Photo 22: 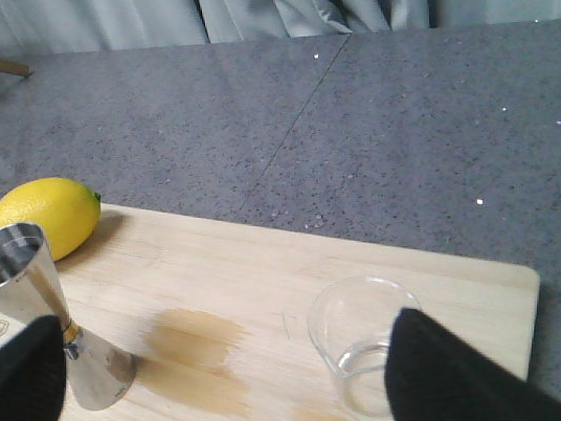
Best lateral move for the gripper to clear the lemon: right.
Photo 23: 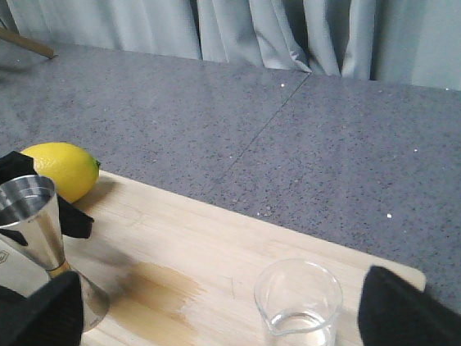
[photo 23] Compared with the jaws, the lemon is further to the left in the image.
